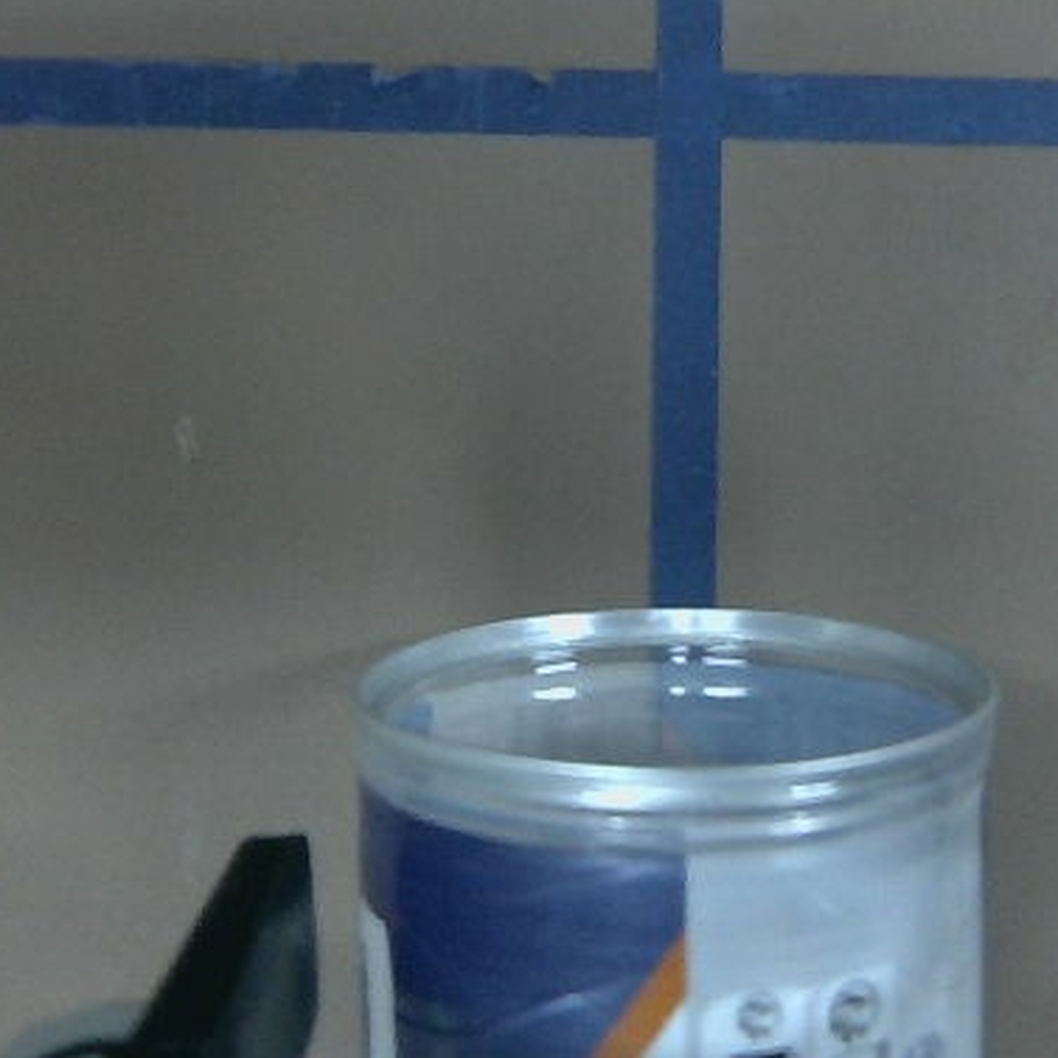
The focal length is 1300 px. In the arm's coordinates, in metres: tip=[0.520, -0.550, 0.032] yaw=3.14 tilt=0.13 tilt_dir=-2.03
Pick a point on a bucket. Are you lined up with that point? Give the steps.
Bucket: pixel (680, 840)
Where the gripper would land: (697, 861)
Error right in the image ≈ -0.006 m
Error up in the image ≈ 0.015 m
Image right, in the arm's axes = (cos(yaw), sin(yaw)) = (cos(3.14), sin(3.14)) = (-1.000, 0.002)
Image up, in the arm's axes = (-sin(yaw), cos(yaw)) = (-0.002, -1.000)
Move = error right × image right + error up × image up = -0.006 × (-1.000, 0.002) + 0.015 × (-0.002, -1.000) = (0.006, -0.015) m
New position = tip + move = (0.520, -0.550) + (0.006, -0.015) = (0.526, -0.565) m
Distance to move = √(0.006² + (-0.015)²) = 0.016 m
Lined up (within 0.02 m)? 0.016 < 0.02, so yes
